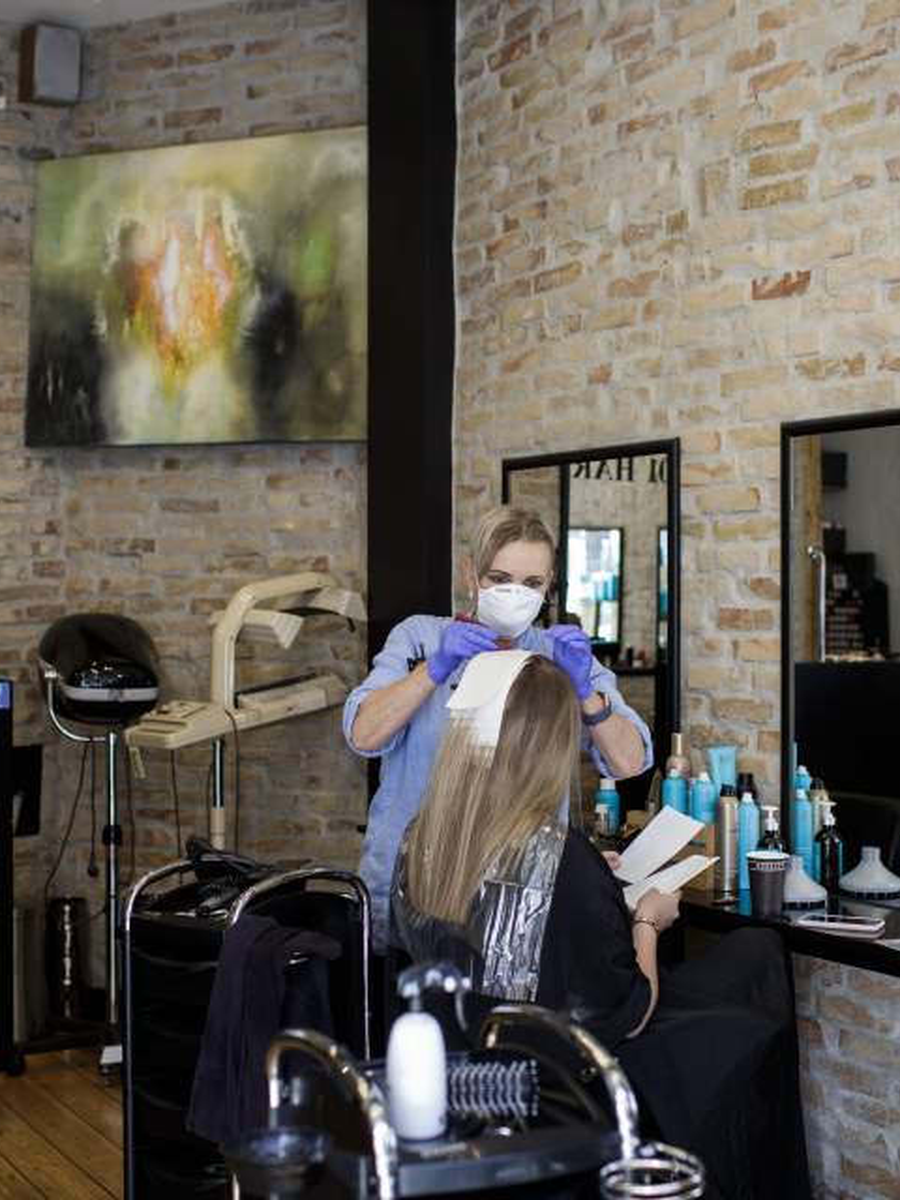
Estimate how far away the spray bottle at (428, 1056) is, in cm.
204.3
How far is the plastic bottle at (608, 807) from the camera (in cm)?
417.2
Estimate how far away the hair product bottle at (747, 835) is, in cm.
372.1
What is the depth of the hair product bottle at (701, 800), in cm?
385.5
